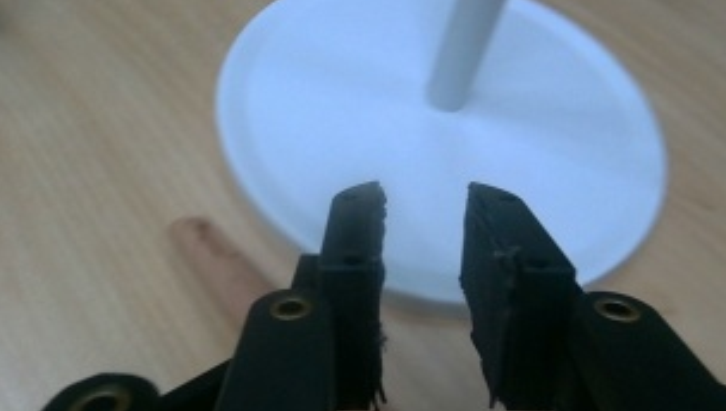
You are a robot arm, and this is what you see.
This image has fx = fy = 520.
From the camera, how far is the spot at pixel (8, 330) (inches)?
6.9 inches from the camera.
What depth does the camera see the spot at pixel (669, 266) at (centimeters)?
Depth: 21.9 centimeters.
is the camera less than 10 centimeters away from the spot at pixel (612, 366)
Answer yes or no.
yes
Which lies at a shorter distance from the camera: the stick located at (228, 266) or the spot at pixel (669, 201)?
The stick located at (228, 266) sits closer.
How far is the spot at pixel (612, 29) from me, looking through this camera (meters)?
Roughly 0.311 meters from the viewpoint.
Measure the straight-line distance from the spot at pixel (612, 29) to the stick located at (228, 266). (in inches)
approx 10.5 inches
